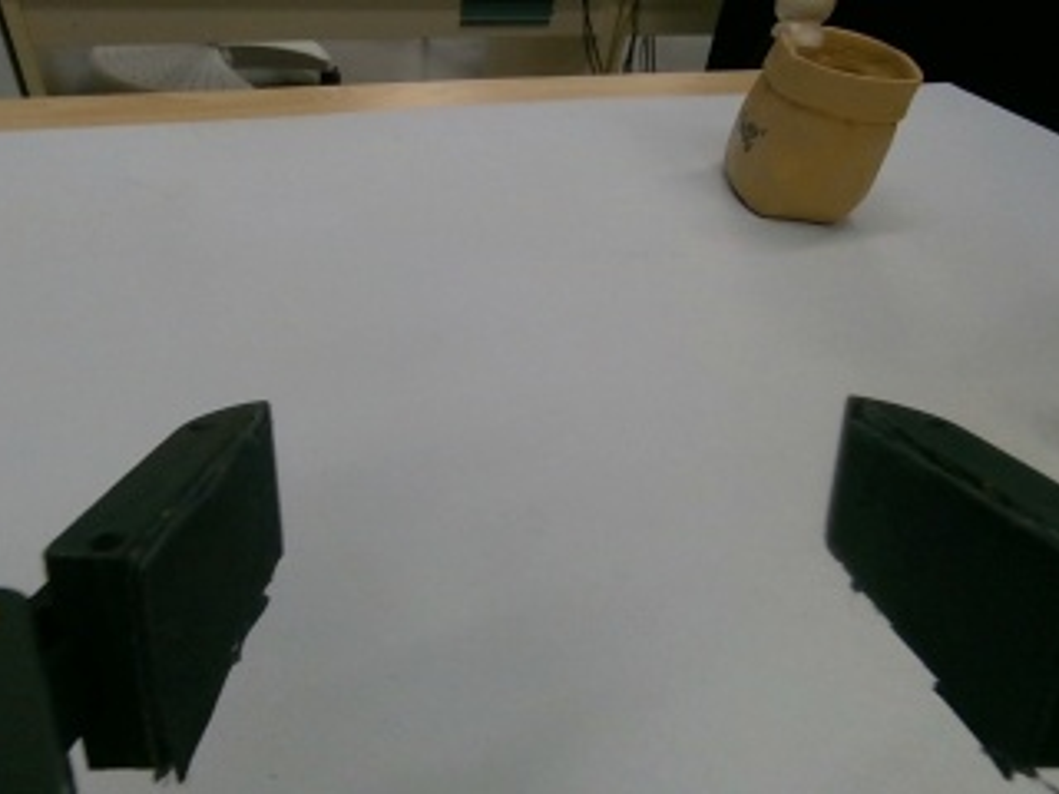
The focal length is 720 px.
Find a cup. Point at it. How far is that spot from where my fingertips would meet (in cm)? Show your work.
Where the fingertips would meet: pixel (538, 445), depth: about 11.4 cm
Cup: pixel (822, 127), depth: about 33.4 cm
Ahead = object depth - fingertip depth = 33.4 - 11.4 = 22.0 cm
Right of the fingertips: about 15.2 cm
Down from the fingertips: about -13.4 cm
Straight-line distance = sqrt(ahead^2 + right^2 + down^2) = sqrt(22.0^2 + 15.2^2 + (-13.4)^2) = 29.9 cm
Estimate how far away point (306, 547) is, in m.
0.20
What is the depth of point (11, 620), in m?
0.06
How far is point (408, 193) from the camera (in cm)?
34.8
